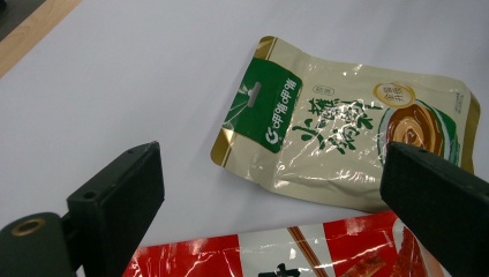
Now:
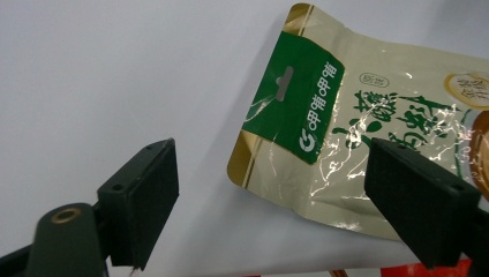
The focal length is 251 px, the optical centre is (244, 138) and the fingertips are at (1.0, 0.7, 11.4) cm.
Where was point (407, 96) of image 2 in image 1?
[346, 100]
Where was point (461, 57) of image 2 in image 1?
[388, 71]
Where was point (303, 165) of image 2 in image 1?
[268, 153]
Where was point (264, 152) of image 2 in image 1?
[238, 143]
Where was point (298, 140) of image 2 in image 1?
[264, 135]
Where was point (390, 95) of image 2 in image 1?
[334, 100]
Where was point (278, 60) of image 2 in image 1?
[249, 78]
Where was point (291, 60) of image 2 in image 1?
[259, 77]
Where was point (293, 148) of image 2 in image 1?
[261, 141]
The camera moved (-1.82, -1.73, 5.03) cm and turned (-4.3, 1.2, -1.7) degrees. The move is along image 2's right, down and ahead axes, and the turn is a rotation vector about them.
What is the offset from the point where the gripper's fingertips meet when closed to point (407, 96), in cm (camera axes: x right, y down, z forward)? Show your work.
Same point in image 1: (346, 100)
Lens distortion: small
Corrected for the turn = (346, 100) rotated by (4.3, -1.2, 1.7) degrees = (343, 84)
Disparity in x = 343 - 407 = -64 px
Pixels from centre = 343 - 244 = 99 px
Depth = (focal length · move right - pixels from centre · move ahead) / disparity = (251 · (-1.82) - 99 · 5.03) / (-64) = (-456.82 - 497.97) / (-64) = -954.79 / (-64) = 14.9 cm
Right of the camera = (x - centre x) · depth / focal length = (407 - 244) · 14.9 / 251 = 9.7 cm
Down from the camera = (y - centre y) · depth / focal length = (96 - 138) · 14.9 / 251 = -2.5 cm
From the fingertips = (right, down, depth) - fingertips = (9.7, -2.5, 14.9) - (1.0, 0.7, 11.4) = (8.7, -3.2, 3.5) cm
If I closed now, would that point be between the fingertips? no
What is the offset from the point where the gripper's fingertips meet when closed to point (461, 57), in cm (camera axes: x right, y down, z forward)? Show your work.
Same point in image 1: (388, 71)
Lens distortion: small
Corrected for the turn = (388, 71) rotated by (4.3, -1.2, 1.7) degrees = (386, 56)
Disparity in x = 386 - 461 = -75 px
Pixels from centre = 386 - 244 = 142 px
Depth = (focal length · move right - pixels from centre · move ahead) / disparity = (251 · (-1.82) - 142 · 5.03) / (-75) = (-456.82 - 714.26) / (-75) = -1171.08 / (-75) = 15.6 cm
Right of the camera = (x - centre x) · depth / focal length = (461 - 244) · 15.6 / 251 = 13.5 cm
Down from the camera = (y - centre y) · depth / focal length = (57 - 138) · 15.6 / 251 = -5.0 cm
From the fingertips = (right, down, depth) - fingertips = (13.5, -5.0, 15.6) - (1.0, 0.7, 11.4) = (12.5, -5.7, 4.2) cm
If I closed now, would that point be between the fingertips? no
